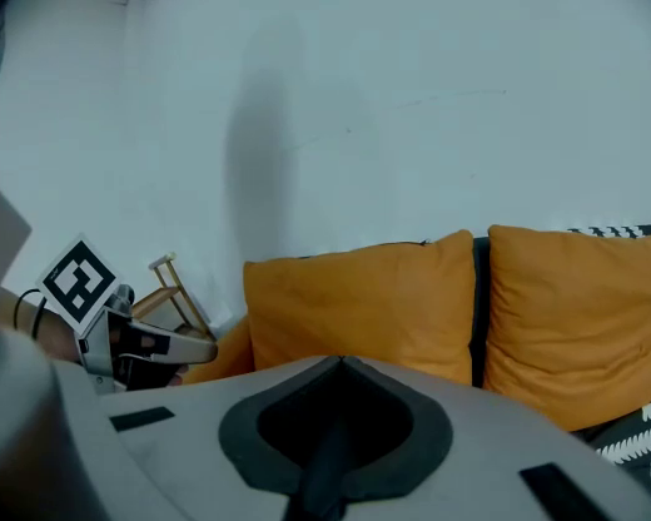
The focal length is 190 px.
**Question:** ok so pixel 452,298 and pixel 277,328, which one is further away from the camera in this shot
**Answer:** pixel 277,328

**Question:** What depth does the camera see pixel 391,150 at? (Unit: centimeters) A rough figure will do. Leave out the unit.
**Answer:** 34

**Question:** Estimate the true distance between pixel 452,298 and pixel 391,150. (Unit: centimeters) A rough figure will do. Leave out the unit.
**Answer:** 31

